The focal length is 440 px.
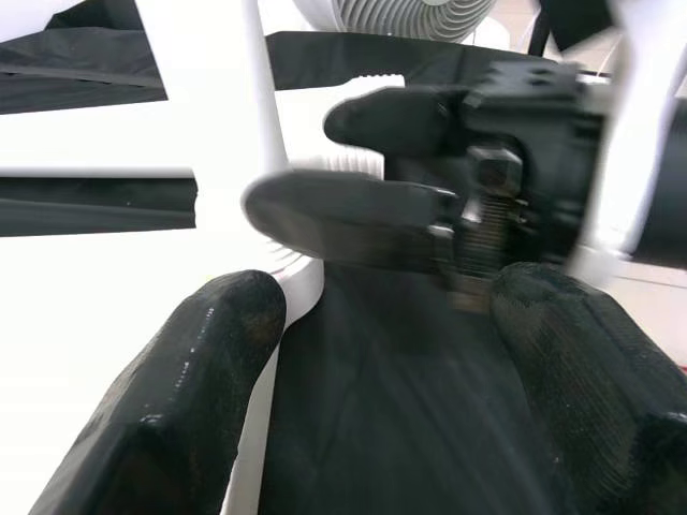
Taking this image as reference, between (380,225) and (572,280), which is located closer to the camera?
(572,280)

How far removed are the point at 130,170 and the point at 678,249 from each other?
0.999ft

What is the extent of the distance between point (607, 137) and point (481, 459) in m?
0.124

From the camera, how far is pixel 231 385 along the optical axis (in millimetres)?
71

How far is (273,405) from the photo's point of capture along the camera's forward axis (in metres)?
0.182

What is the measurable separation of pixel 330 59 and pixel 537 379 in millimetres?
422

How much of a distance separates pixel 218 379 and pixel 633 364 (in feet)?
0.198

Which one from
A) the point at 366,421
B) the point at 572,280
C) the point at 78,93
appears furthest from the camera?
the point at 78,93

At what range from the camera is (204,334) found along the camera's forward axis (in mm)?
68

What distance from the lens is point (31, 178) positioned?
30.4 centimetres

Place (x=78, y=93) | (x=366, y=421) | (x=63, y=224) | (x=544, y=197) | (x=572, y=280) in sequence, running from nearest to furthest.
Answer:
(x=572, y=280)
(x=544, y=197)
(x=366, y=421)
(x=63, y=224)
(x=78, y=93)

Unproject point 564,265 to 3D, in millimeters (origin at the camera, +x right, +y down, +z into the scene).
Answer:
(58, 3, 113)

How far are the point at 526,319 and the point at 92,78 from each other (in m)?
0.492

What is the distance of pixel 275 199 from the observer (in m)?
0.132

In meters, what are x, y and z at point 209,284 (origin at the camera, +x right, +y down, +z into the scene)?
(-0.027, 0.006, 0.088)

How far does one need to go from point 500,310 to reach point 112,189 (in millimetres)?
283

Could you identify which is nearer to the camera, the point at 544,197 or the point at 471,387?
the point at 544,197

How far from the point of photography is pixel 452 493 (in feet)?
0.512

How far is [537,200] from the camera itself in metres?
0.109

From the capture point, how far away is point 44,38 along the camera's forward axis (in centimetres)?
50.6

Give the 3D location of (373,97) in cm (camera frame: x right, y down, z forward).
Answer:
(1.2, -6.2, 17.1)

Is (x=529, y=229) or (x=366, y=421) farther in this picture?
(x=366, y=421)

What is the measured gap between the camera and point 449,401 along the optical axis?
0.594 feet
